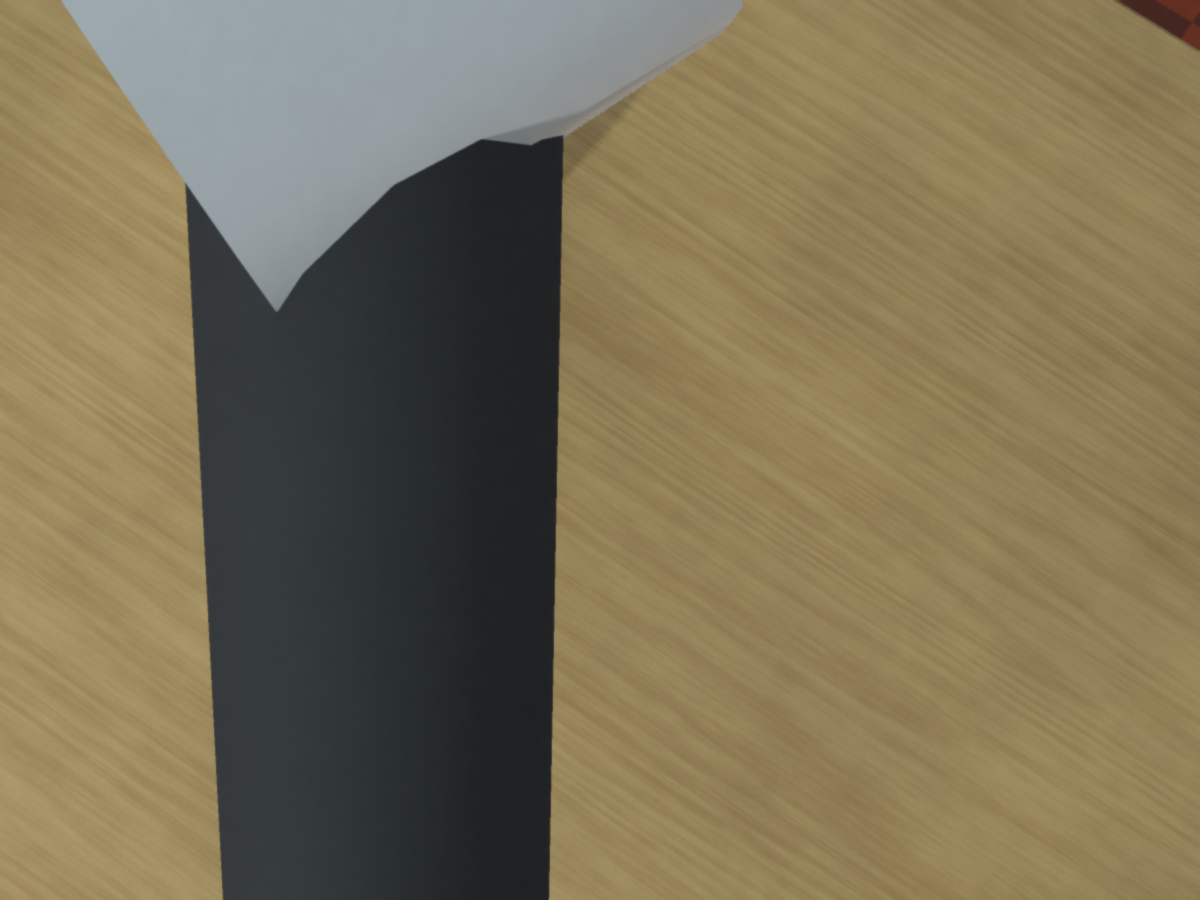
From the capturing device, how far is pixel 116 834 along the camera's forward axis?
0.501 m

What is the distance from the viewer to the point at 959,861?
49.9 centimetres

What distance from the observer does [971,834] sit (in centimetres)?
50.1

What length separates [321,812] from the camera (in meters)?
0.256

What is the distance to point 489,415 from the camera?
0.797 feet

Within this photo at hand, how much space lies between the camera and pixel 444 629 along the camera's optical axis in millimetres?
250

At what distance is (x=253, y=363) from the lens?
23.8 centimetres

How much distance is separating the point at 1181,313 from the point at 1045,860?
17.2 cm

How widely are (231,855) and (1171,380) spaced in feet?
1.165

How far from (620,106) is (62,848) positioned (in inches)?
11.12

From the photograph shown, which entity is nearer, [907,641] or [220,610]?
[220,610]

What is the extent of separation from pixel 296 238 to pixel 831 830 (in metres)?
0.330

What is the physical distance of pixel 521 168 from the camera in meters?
0.237

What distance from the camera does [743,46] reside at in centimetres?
54.4

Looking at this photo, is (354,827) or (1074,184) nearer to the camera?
(354,827)

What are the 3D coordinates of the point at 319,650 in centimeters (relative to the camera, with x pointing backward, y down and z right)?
(-24.7, 2.9, -4.1)

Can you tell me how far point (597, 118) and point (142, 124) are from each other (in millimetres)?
144

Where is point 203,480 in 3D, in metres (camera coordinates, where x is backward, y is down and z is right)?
(-0.254, 0.005, -0.059)

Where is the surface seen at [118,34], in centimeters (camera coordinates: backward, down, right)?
(-20.3, -5.0, -5.7)

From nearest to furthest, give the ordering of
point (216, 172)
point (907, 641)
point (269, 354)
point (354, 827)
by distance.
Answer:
point (216, 172) → point (269, 354) → point (354, 827) → point (907, 641)

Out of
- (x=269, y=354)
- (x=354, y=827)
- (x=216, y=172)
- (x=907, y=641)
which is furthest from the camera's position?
(x=907, y=641)

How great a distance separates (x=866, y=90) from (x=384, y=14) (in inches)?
13.96
